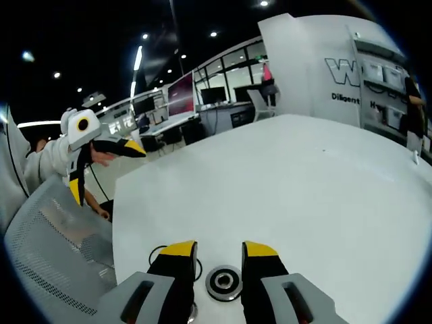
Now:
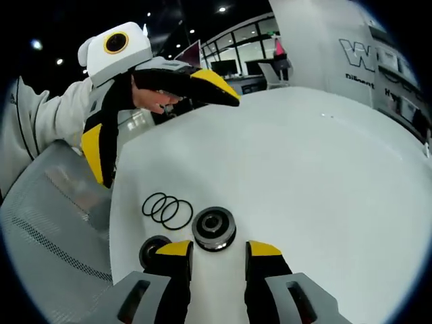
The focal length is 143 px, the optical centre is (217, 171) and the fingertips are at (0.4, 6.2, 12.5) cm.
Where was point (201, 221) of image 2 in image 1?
[214, 278]
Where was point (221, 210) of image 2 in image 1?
[231, 269]
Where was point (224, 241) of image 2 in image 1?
[235, 294]
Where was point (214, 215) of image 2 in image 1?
[225, 274]
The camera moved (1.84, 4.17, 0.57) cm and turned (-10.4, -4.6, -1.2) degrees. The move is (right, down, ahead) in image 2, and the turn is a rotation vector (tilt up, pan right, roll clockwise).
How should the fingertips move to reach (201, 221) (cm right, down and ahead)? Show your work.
In image 1: (214, 278)
Lens distortion: too large to triangulate
Estimated depth: about 13.1 cm
Right of the camera: about -1.6 cm
Down from the camera: about 4.8 cm
From the fingertips = (right, down, depth) - fingertips = (-1.6, 4.8, 13.1) - (0.4, 6.2, 12.5) = (-2.0, -1.4, 0.6) cm
Between the fingers? maybe
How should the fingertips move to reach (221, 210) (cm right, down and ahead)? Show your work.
In image 1: (231, 269)
Lens distortion: too large to triangulate
Estimated depth: about 13.5 cm
Right of the camera = (x - centre x) * depth / focal length = (221 - 217) * 13.5 / 143 = 0.4 cm
Down from the camera = (y - centre y) * depth / focal length = (210 - 171) * 13.5 / 143 = 3.7 cm
From the fingertips = (right, down, depth) - fingertips = (0.4, 3.7, 13.5) - (0.4, 6.2, 12.5) = (0.0, -2.5, 1.0) cm
Between the fingers? no
